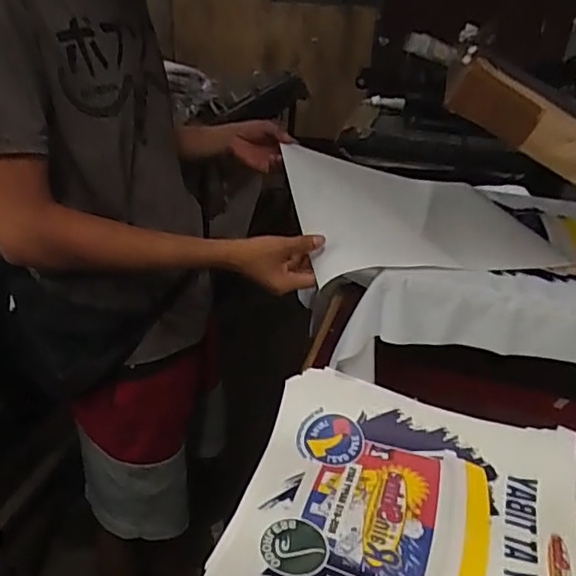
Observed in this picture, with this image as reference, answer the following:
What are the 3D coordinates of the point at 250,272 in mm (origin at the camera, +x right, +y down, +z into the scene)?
(-47, -18, 712)

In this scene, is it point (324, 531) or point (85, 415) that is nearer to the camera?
point (324, 531)

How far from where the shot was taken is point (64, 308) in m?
0.81

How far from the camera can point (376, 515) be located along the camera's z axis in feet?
2.05

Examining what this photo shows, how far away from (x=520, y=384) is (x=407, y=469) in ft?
0.71

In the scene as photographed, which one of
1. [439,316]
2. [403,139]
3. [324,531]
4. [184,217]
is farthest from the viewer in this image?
[403,139]

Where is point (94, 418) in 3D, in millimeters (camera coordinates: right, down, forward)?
(-300, 203, 850)

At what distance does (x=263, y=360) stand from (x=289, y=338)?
0.333ft

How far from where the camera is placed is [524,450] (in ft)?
2.27

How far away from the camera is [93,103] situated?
680mm

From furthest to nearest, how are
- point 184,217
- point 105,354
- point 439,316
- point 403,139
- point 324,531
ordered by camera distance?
point 403,139
point 184,217
point 105,354
point 439,316
point 324,531

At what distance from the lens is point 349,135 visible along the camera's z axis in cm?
160.7

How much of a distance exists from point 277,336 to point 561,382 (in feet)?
2.94

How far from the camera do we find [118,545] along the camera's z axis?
1231 mm

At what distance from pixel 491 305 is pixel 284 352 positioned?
93.9 centimetres

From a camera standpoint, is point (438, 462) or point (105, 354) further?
point (105, 354)

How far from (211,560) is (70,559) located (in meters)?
0.85

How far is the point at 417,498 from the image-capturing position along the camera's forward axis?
650 mm

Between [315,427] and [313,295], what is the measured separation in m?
0.45

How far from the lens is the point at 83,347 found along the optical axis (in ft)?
2.63

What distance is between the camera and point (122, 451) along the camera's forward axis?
2.828ft

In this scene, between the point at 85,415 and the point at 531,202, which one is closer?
the point at 85,415

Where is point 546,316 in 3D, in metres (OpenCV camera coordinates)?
(0.296, 0.034, 0.652)
